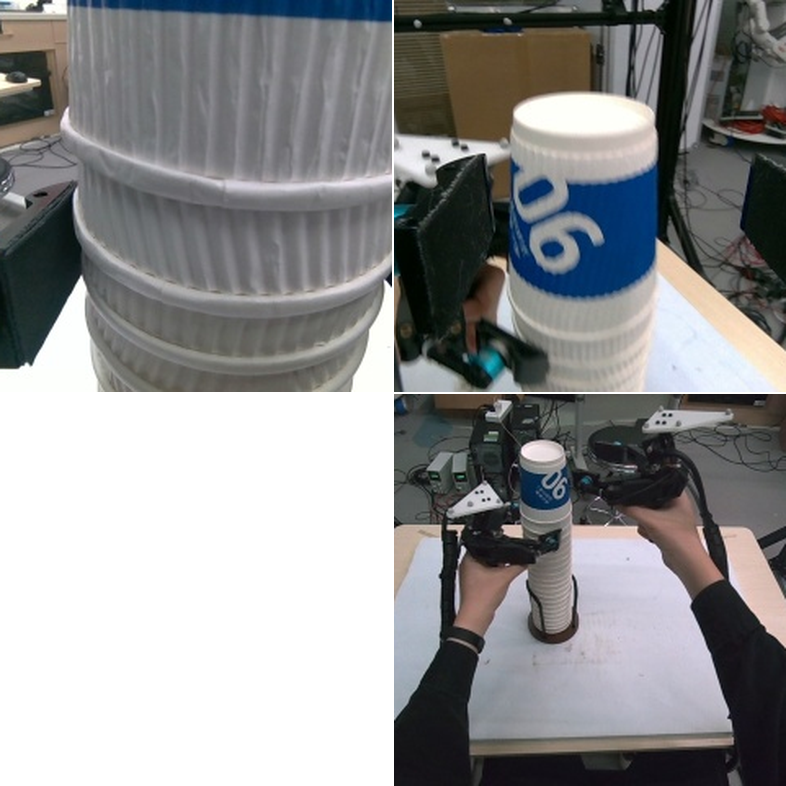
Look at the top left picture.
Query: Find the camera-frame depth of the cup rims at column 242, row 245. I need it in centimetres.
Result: It's roughly 5.4 centimetres from the lens.
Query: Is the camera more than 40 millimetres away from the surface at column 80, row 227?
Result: Yes
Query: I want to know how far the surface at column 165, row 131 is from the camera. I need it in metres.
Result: 0.050 metres.
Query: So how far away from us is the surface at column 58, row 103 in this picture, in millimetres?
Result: It's 2733 millimetres away.
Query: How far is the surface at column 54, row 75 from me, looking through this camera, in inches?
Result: Maybe 102.9 inches.
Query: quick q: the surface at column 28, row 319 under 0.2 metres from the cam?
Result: Yes
